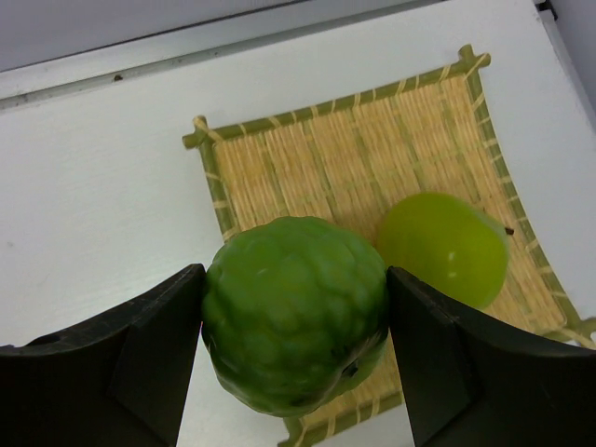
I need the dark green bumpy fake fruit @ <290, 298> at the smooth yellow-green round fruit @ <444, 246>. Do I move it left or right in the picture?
right
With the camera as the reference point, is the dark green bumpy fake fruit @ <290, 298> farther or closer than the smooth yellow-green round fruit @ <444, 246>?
closer
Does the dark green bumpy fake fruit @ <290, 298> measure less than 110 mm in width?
yes
